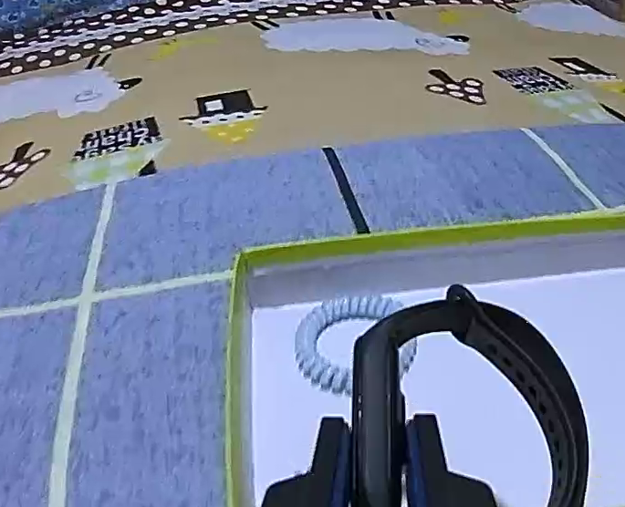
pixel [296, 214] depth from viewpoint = 0.333m
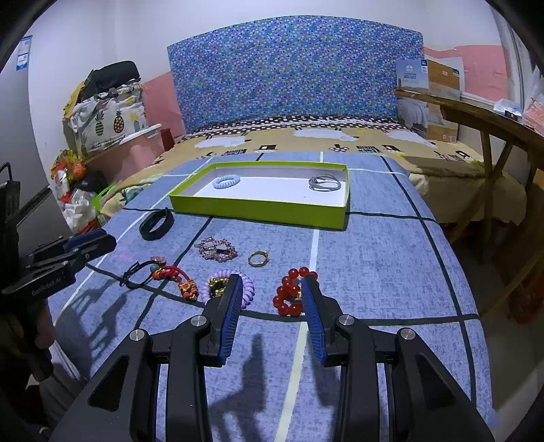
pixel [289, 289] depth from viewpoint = 0.175m
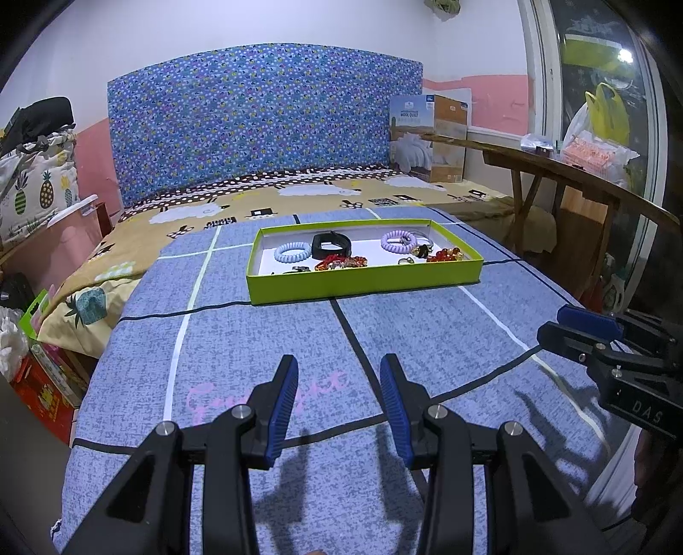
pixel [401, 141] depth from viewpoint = 1.358m
